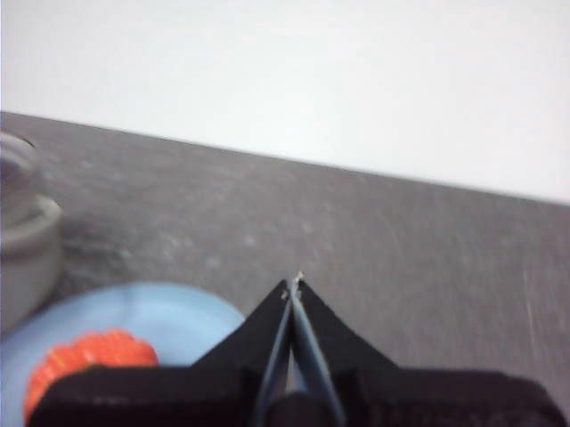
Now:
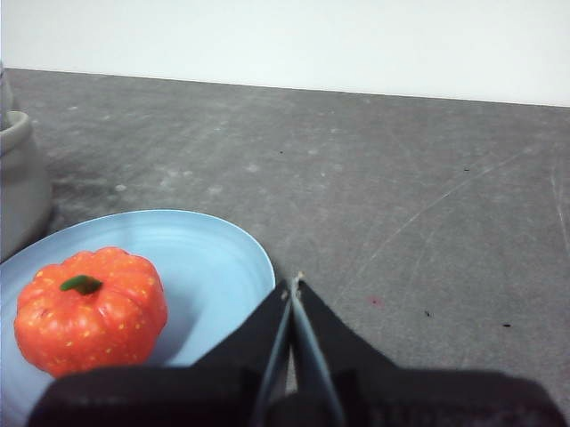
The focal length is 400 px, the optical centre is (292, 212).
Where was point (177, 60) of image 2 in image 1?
[188, 124]
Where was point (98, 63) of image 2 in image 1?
[113, 120]
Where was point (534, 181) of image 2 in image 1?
[508, 275]
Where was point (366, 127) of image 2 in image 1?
[358, 206]
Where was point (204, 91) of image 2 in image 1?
[210, 155]
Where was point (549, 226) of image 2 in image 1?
[518, 323]
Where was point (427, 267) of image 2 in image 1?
[404, 358]
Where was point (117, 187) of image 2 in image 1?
[122, 253]
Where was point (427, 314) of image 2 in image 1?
hidden
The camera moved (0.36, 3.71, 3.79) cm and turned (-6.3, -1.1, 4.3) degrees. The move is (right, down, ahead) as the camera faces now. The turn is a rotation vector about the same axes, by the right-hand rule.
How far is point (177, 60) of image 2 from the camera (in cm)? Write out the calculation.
Match in image 1: (188, 124)
Lens distortion: small
Without the rotation = (188, 124) rotated by (6.3, 1.1, -4.3) degrees = (185, 85)
Parallax in y = 85 - 60 = 25 px
Pixels from centre = 85 - 212 = -127 px
Depth = (focal length * move down - pixels from centre * move ahead) / parallax = (400 * 3.71 - (-127) * 3.79) / 25 = (1484 - (-481.33)) / 25 = 1965.33 / 25 = 78.6 cm
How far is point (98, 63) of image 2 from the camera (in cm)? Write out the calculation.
Match in image 1: (113, 120)
Lens distortion: small
Without the rotation = (113, 120) rotated by (6.3, 1.1, -4.3) degrees = (109, 87)
Parallax in y = 87 - 63 = 24 px
Pixels from centre = 87 - 212 = -125 px
Depth = (focal length * move down - pixels from centre * move ahead) / parallax = (400 * 3.71 - (-125) * 3.79) / 24 = (1484 - (-473.75)) / 24 = 1957.75 / 24 = 81.6 cm
